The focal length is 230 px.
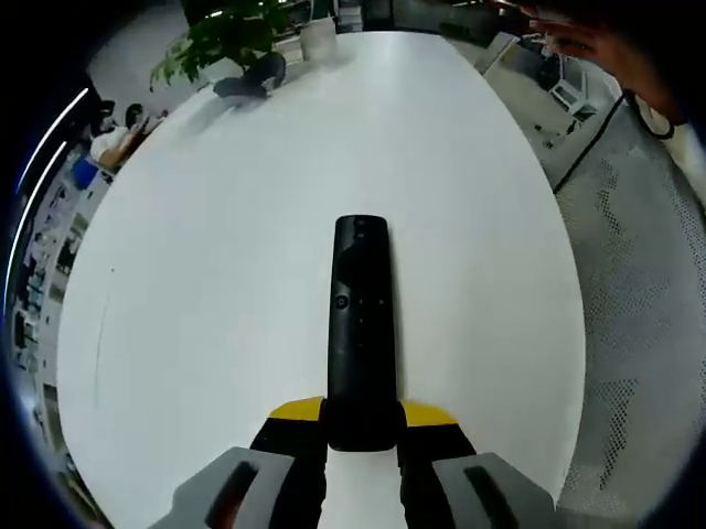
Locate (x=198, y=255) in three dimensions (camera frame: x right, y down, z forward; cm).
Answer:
(-16.5, -2.7, 18.7)

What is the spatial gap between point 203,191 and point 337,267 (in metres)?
0.229

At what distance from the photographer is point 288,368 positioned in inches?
5.67

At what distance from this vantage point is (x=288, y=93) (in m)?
0.310

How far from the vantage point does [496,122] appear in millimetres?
229

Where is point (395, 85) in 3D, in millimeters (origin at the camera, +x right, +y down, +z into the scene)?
(51, -327, 281)

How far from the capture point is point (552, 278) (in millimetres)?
147

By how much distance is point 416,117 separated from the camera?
235mm

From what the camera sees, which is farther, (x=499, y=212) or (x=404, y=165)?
(x=404, y=165)

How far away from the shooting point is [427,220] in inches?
6.88

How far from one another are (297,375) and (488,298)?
141 mm

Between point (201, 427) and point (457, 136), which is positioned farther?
point (457, 136)

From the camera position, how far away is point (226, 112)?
322 millimetres

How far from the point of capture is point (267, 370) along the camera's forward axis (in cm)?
14.4

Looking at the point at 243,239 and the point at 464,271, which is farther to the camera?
the point at 243,239

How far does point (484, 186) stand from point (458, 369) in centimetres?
16.2

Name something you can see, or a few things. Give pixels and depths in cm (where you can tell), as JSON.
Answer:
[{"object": "cable", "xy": [599, 135]}, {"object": "black remote control", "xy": [361, 320], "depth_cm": 12.3}, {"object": "white table", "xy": [221, 277], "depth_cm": 17.5}]

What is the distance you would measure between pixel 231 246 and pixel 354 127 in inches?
7.59
